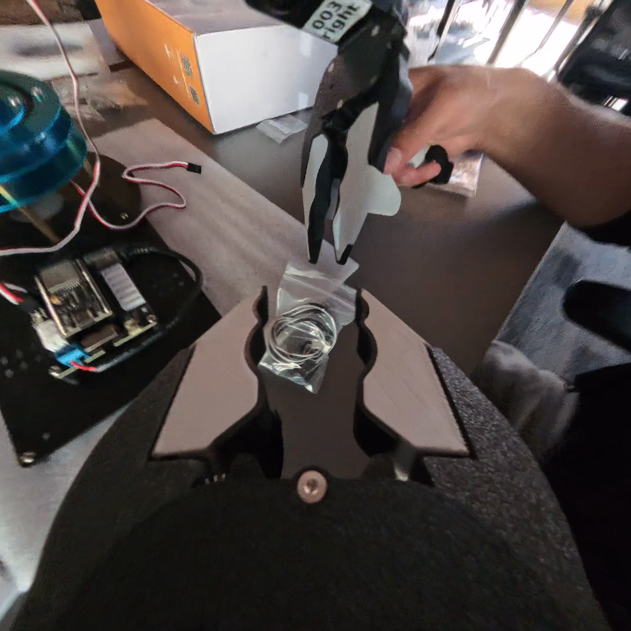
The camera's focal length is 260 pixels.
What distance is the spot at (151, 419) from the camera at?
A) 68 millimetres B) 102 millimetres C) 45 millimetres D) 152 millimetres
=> A)
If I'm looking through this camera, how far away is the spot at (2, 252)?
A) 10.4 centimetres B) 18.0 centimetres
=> B)
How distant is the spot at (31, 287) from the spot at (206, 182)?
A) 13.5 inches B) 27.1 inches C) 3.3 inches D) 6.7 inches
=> D)
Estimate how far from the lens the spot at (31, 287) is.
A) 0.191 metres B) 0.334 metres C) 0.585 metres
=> A)
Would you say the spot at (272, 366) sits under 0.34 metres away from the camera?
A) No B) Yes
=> B)
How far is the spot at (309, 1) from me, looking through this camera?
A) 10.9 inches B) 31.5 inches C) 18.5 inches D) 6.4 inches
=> D)
